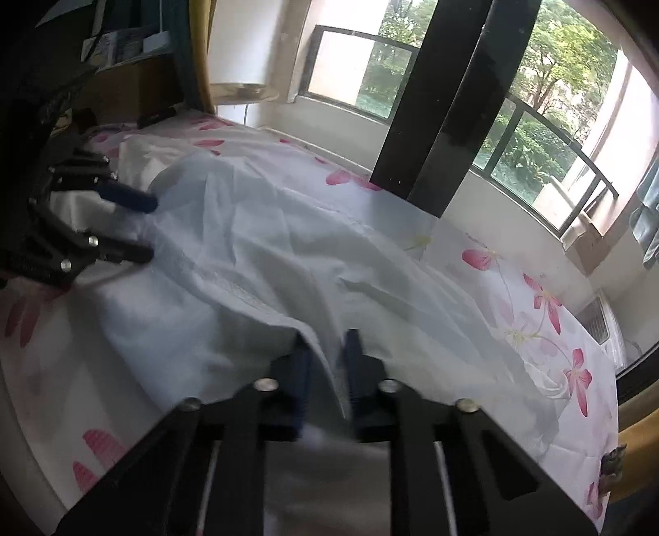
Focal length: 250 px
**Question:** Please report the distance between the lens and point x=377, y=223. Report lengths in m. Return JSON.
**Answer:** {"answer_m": 0.268}

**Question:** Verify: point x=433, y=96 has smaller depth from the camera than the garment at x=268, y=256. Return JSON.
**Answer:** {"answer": false}

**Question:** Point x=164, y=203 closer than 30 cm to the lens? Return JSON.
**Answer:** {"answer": true}

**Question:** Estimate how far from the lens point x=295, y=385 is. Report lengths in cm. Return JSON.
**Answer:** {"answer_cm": 7.8}

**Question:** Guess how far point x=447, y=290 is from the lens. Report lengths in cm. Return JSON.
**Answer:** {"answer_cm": 17.4}

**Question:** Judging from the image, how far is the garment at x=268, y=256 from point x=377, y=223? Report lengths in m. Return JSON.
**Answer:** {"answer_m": 0.160}

